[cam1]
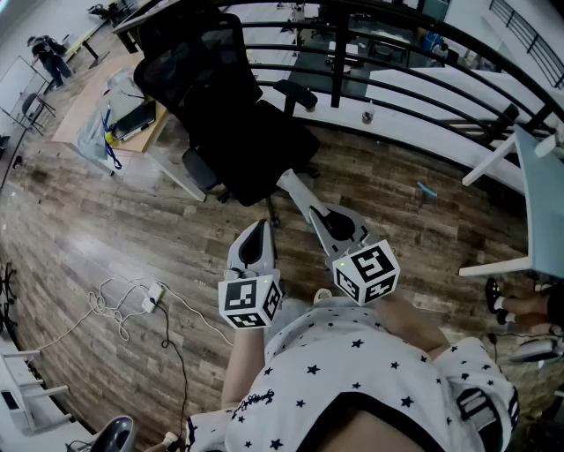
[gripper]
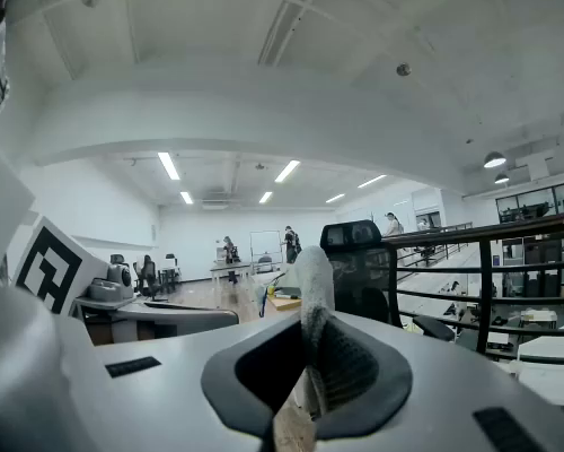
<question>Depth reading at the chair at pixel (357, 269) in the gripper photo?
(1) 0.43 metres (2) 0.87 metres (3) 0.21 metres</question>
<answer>(2)</answer>
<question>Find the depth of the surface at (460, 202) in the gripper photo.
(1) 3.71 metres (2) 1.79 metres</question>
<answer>(1)</answer>
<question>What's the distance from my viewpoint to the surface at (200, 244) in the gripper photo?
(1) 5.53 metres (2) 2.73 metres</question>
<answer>(1)</answer>
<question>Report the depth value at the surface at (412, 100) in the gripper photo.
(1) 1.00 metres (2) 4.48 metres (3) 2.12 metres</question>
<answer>(3)</answer>
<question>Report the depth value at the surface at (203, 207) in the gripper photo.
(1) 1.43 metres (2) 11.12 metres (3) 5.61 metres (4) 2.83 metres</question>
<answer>(3)</answer>
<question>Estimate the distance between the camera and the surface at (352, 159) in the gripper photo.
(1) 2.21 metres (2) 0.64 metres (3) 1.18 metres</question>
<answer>(1)</answer>
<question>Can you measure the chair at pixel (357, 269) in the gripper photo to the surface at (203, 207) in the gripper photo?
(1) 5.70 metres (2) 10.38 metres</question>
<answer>(1)</answer>
